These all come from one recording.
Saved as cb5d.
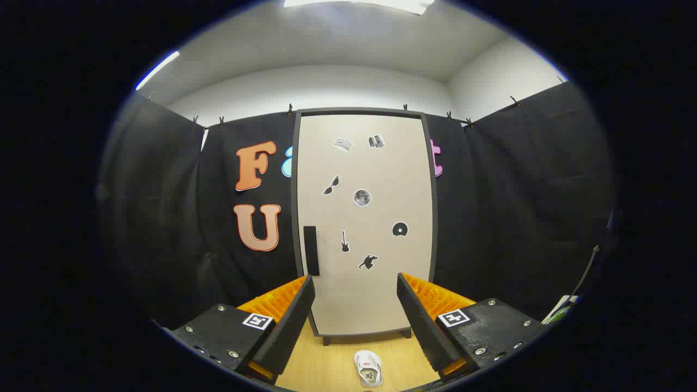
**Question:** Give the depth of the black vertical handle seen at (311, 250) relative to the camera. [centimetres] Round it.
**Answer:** 39 cm

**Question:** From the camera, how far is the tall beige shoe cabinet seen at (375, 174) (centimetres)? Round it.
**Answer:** 43 cm

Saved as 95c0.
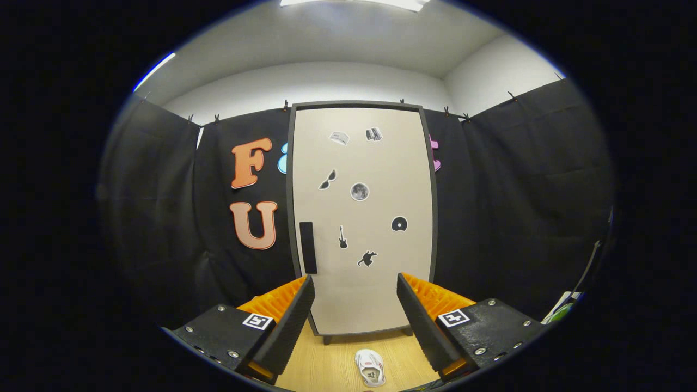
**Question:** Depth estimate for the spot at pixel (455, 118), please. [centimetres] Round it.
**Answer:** 112 cm

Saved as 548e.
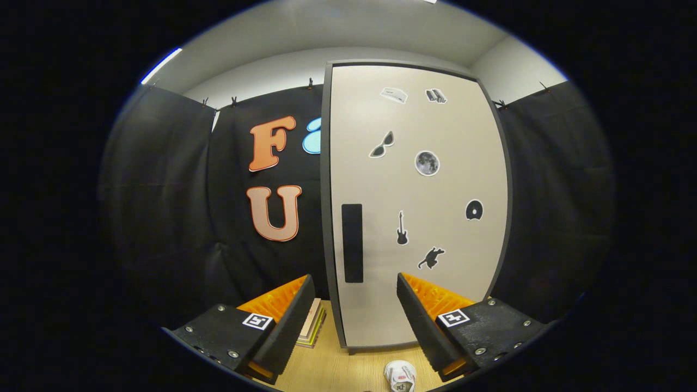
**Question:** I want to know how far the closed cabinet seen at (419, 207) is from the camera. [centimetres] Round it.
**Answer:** 27 cm

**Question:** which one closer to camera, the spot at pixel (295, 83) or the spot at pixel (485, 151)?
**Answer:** the spot at pixel (485, 151)

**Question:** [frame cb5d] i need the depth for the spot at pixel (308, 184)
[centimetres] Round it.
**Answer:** 42 cm

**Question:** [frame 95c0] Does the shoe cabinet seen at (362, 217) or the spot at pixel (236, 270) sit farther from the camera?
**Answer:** the spot at pixel (236, 270)

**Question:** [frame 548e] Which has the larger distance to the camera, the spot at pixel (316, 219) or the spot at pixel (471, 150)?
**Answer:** the spot at pixel (316, 219)

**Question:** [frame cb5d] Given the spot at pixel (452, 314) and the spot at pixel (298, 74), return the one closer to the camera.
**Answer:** the spot at pixel (452, 314)

